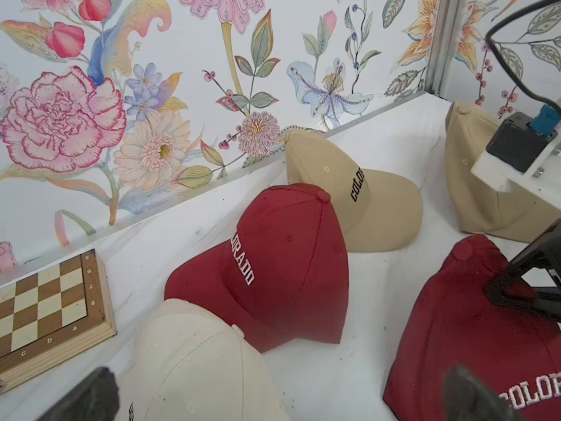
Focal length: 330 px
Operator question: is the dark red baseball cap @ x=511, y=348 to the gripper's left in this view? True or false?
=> False
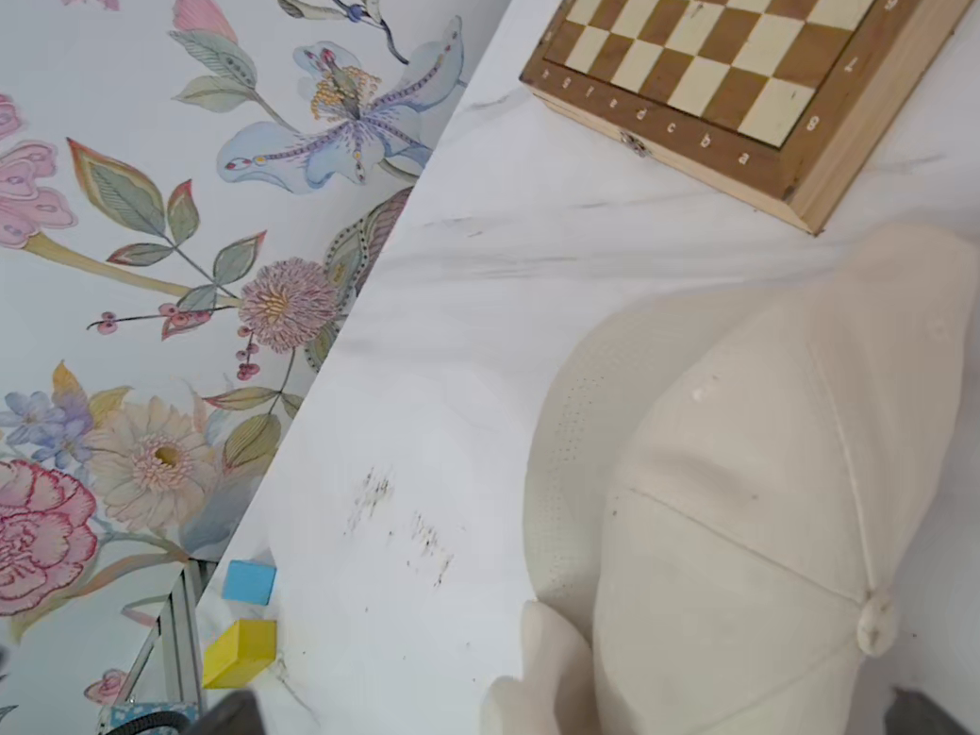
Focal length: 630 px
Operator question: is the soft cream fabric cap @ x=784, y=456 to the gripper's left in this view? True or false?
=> False
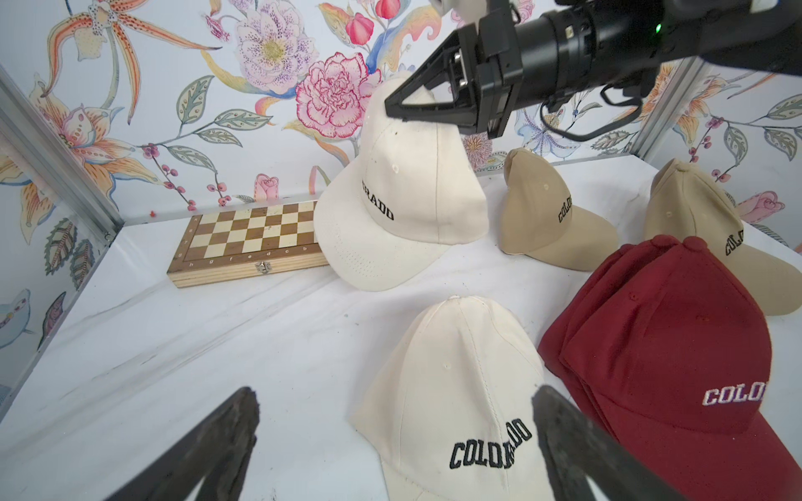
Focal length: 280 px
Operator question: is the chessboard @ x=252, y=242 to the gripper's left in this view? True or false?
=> True
